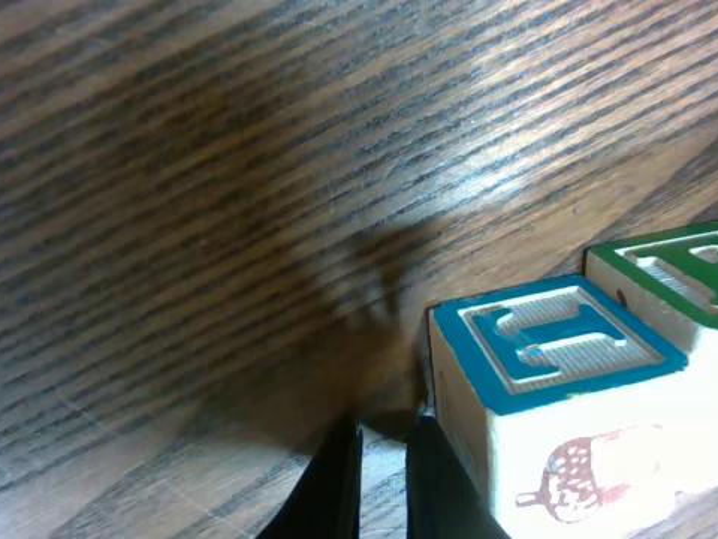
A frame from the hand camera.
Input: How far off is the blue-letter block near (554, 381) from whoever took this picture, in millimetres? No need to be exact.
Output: Looks like 65 mm.
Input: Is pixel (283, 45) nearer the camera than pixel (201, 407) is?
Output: yes
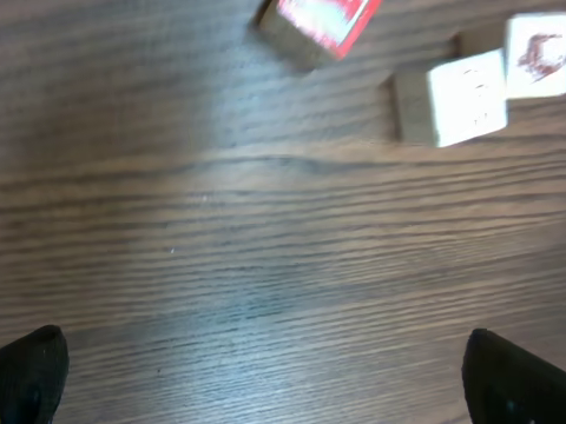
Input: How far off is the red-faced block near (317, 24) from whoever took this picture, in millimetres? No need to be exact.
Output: Looks like 130 mm.
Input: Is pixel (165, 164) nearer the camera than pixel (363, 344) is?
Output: yes
